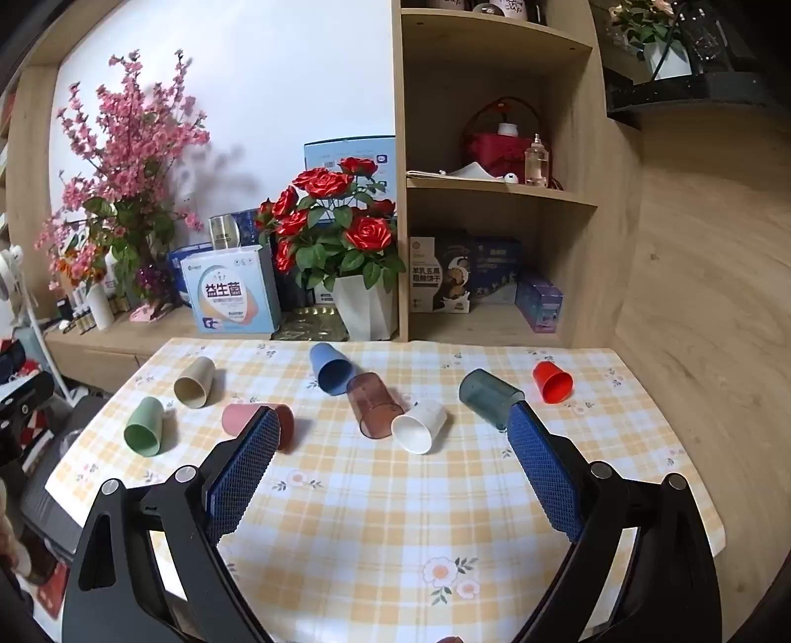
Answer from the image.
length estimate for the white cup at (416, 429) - 0.080 meters
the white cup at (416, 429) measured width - 0.057 meters
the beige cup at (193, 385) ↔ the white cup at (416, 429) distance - 0.431 meters
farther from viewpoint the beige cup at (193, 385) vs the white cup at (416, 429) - the beige cup
